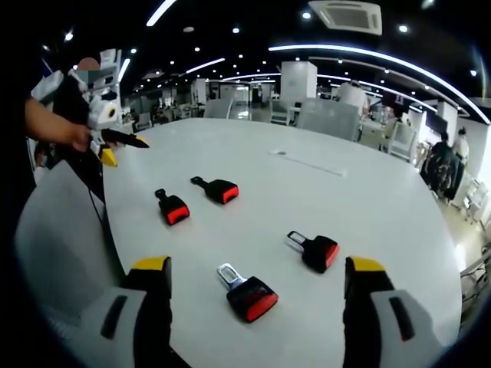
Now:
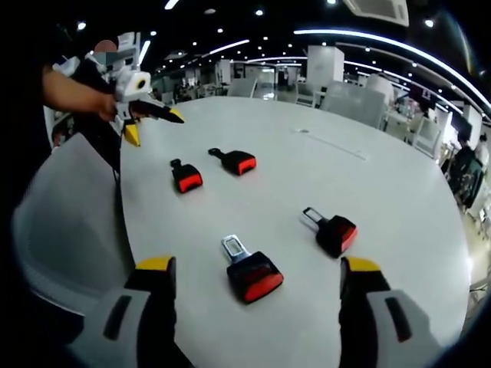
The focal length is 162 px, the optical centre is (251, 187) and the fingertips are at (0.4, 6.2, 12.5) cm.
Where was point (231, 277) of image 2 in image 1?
[231, 301]
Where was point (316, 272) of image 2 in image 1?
[306, 289]
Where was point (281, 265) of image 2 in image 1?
[274, 286]
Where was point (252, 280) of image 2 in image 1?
[251, 302]
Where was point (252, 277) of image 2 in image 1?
[249, 299]
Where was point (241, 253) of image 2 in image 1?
[236, 279]
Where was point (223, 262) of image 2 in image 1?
[222, 289]
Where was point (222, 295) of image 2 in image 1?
[226, 318]
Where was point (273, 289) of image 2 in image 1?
[270, 307]
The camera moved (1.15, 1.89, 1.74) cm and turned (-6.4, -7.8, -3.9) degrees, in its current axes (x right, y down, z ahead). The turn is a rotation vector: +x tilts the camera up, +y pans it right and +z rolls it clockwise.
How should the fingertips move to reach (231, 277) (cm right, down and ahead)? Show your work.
In image 1: (231, 301)
Lens distortion: too large to triangulate
Depth ≈ 15.1 cm
Right of the camera ≈ -2.1 cm
Down from the camera ≈ 9.4 cm
From the fingertips = (right, down, depth) - fingertips = (-2.1, 9.4, 15.1) - (0.4, 6.2, 12.5) = (-2.5, 3.2, 2.6) cm
Between the fingers? no
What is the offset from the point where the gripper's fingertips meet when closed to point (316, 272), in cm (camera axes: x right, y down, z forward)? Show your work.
In image 1: (306, 289)
Lens distortion: too large to triangulate
Depth ≈ 16.8 cm
Right of the camera ≈ 7.9 cm
Down from the camera ≈ 10.4 cm
From the fingertips = (right, down, depth) - fingertips = (7.9, 10.4, 16.8) - (0.4, 6.2, 12.5) = (7.5, 4.2, 4.3) cm
Between the fingers? no
